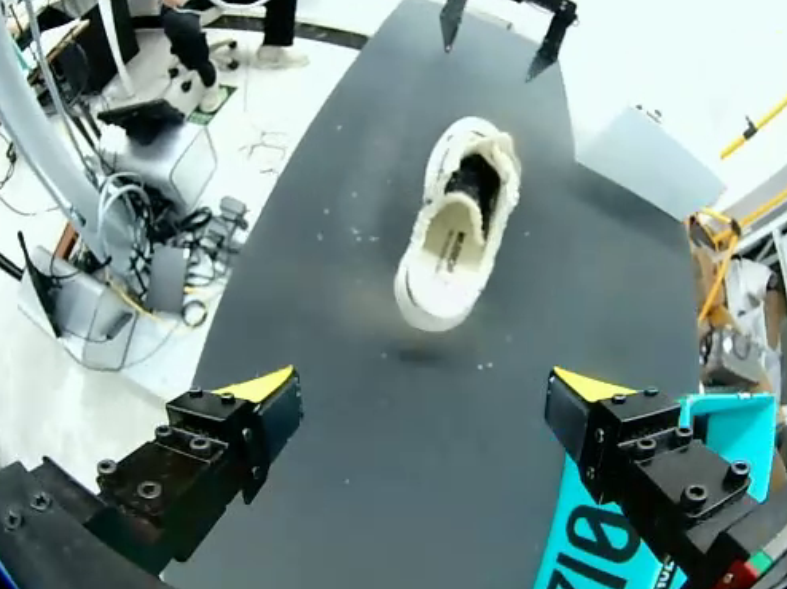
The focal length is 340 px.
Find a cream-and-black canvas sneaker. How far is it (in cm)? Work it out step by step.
Position in the image: (458, 222)
Edge pixels: (418, 215), (503, 238)
Size in the image = sqrt((503 - 418)^2 + (238 - 215)^2) = 88 px
Actual size ≈ 7.9 cm
Distance = focal length * actual size / size in the image = 340 * 7.9 / 88 = 30.5 cm
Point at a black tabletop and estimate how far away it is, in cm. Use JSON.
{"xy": [316, 328], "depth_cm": 28.9}
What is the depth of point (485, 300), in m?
0.348
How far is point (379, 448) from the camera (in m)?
0.261
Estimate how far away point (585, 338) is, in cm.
36.5
